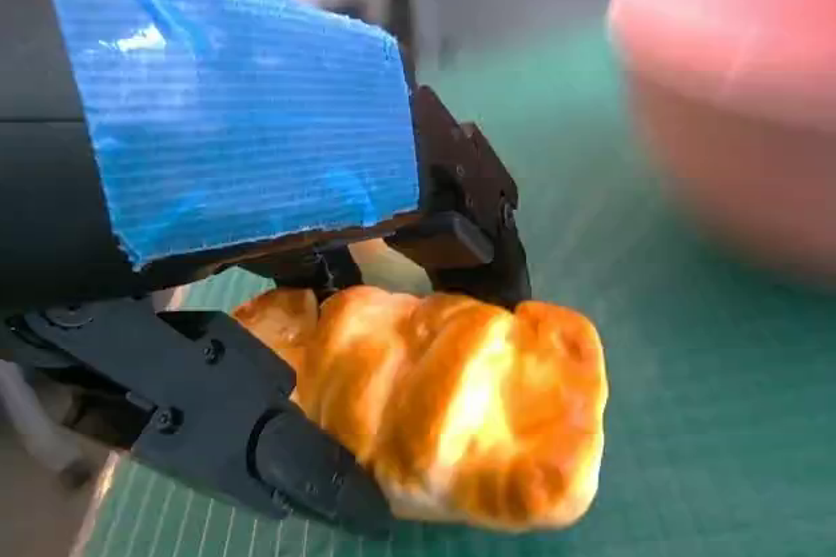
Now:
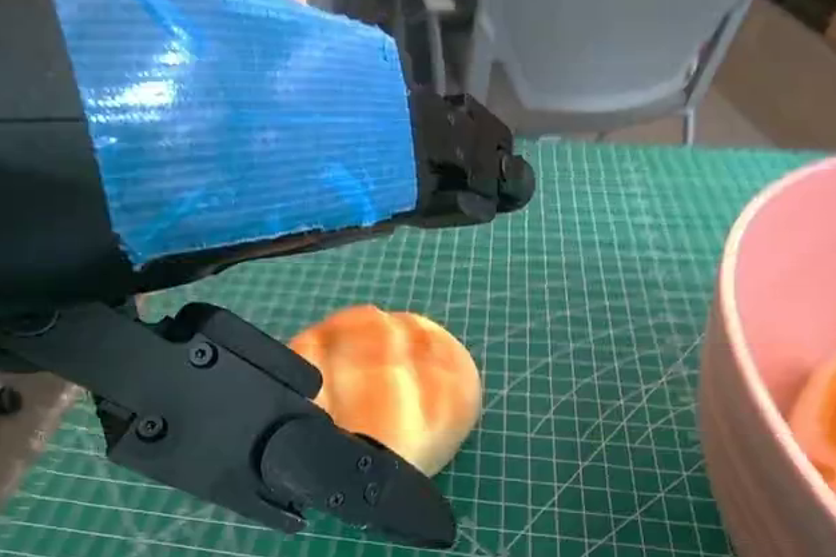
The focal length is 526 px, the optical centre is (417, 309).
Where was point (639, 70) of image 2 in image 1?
[572, 12]
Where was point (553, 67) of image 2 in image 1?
[495, 29]
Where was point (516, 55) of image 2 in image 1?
[460, 27]
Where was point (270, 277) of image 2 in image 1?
hidden
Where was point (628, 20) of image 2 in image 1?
out of view
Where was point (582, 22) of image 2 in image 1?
out of view
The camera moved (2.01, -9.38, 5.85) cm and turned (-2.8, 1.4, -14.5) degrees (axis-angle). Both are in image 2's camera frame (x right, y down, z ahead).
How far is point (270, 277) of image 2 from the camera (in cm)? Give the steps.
Same point in image 1: hidden, so can't triangulate
Depth ~ 27.7 cm
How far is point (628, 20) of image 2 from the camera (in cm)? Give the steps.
Same point in image 1: out of view, so can't triangulate
Depth ~ 69.3 cm
